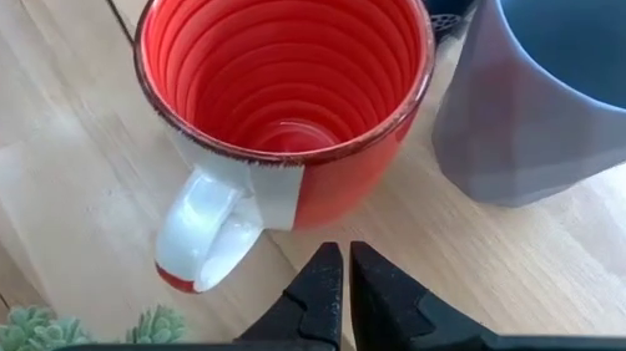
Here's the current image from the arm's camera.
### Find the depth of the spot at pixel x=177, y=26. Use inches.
I'd estimate 5.2in.

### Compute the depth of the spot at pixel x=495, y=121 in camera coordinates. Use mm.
It's about 159mm away.

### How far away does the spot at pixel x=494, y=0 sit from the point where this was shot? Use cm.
Looks like 14.0cm.

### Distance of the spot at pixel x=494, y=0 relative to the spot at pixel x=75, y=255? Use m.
0.249m

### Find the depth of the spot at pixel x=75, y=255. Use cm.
Roughly 23.5cm from the viewpoint.

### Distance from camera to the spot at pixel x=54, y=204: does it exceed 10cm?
Yes

